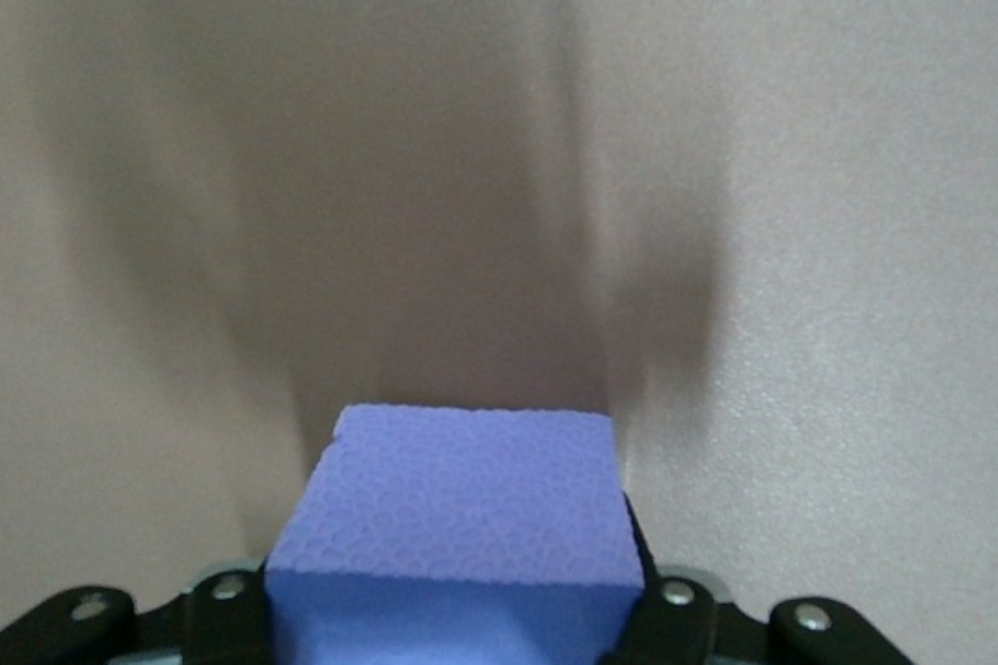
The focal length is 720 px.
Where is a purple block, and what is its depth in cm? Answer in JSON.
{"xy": [457, 561], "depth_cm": 11.4}
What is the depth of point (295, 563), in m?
0.111
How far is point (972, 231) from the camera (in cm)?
14.0
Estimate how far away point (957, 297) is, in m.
0.144
